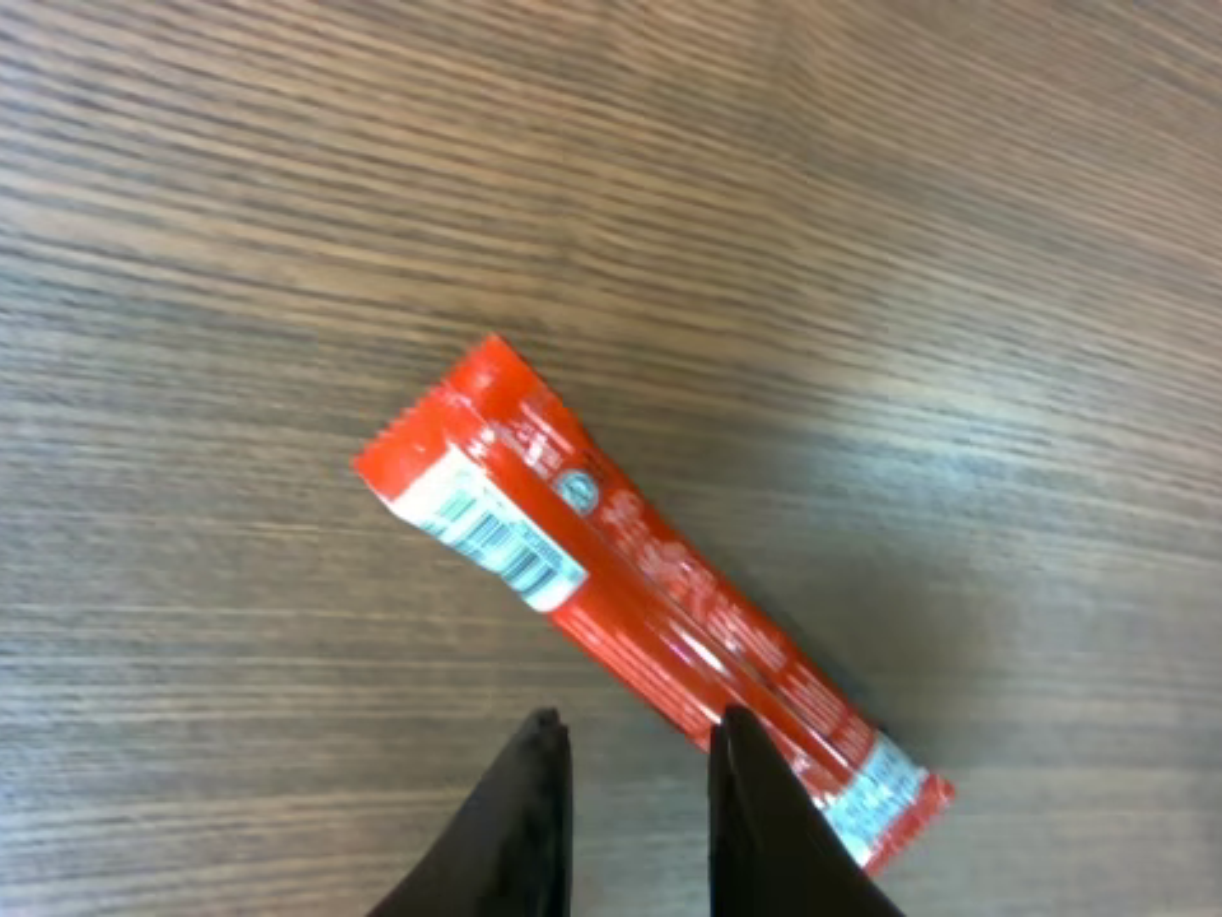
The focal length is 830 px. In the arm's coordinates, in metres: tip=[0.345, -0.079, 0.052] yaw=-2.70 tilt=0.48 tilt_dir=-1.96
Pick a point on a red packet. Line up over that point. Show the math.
Red packet: at (487, 469)
Going straight down, the gripper lands at: (523, 603)
Offset right in the image ~ -0.007 m
Offset up in the image ~ 0.025 m
Image right, in the arm's axes = (cos(yaw), sin(yaw)) = (cos(-2.70), sin(-2.70)) = (-0.904, -0.427)
Image up, in the arm's axes = (-sin(yaw), cos(yaw)) = (0.427, -0.904)
Move = offset right * image right + offset up * image up = -0.007 * (-0.904, -0.427) + 0.025 * (0.427, -0.904) = (0.017, -0.020) m
New position = tip + move = (0.345, -0.079) + (0.017, -0.020) = (0.362, -0.099) m
Length of the move = sqrt(0.017**2 + (-0.020)**2) = 0.026 m
Lined up before the move (within 0.02 m)? 0.026 >= 0.02, so no
